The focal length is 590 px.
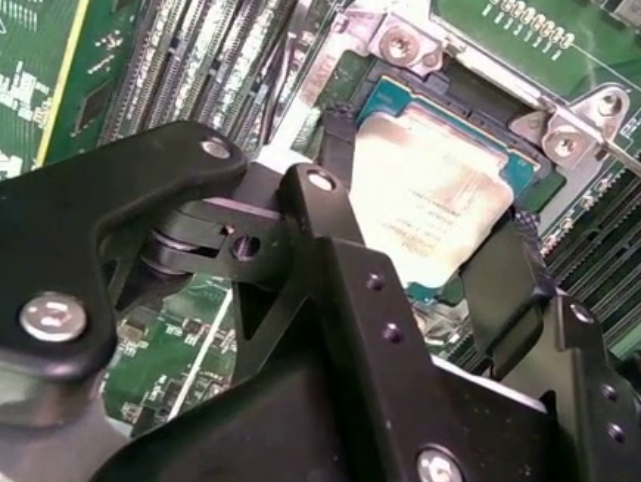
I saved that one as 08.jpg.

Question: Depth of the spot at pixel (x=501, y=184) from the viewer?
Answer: 5.5 inches

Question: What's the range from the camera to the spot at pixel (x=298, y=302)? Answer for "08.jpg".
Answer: 3.6 inches

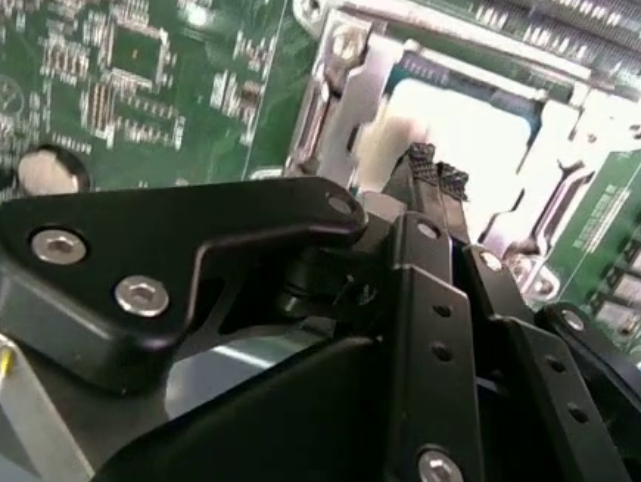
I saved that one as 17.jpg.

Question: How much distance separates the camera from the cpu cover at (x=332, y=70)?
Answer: 6.2 inches

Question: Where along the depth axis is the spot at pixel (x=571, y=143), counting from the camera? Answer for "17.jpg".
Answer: 6.0 inches

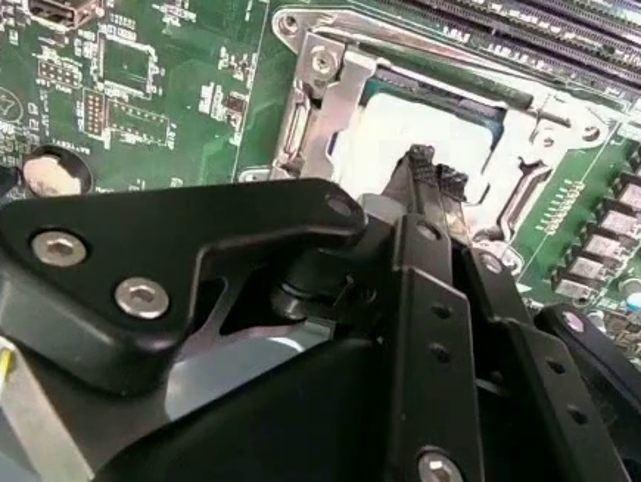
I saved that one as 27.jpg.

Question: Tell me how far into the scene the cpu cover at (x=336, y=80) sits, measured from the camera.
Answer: 6.6 inches

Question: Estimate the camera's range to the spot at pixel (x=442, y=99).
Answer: 6.5 inches

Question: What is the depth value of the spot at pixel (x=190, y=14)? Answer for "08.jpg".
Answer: 5.2 inches

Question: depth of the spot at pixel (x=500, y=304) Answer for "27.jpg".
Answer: 4.3 inches

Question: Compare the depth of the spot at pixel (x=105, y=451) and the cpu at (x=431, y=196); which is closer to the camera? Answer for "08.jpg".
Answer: the spot at pixel (x=105, y=451)

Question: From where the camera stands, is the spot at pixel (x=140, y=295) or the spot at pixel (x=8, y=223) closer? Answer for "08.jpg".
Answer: the spot at pixel (x=8, y=223)

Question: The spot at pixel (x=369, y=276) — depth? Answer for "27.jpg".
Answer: 4.3 inches

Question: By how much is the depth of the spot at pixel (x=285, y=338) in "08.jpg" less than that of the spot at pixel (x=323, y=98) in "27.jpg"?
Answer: 3.1 inches

